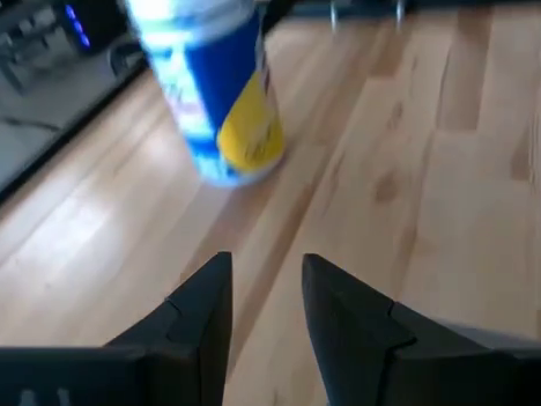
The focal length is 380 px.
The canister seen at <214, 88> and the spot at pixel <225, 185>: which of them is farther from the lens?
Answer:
The spot at pixel <225, 185>
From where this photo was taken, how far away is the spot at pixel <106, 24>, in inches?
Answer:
146.0 inches
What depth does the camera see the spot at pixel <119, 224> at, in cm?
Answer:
43.1 centimetres
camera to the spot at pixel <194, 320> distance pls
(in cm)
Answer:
6.4 centimetres
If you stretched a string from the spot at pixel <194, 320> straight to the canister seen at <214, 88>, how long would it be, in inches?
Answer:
12.0 inches
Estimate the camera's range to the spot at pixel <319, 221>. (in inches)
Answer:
15.1 inches
